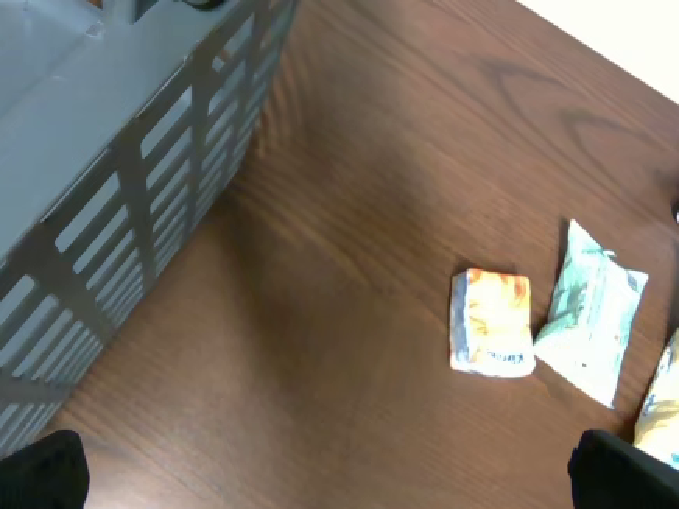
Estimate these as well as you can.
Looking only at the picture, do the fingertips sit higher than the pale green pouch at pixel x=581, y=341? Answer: no
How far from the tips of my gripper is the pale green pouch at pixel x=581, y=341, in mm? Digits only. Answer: 327
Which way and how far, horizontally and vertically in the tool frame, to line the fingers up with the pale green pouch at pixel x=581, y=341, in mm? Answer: right by 186 / down by 127
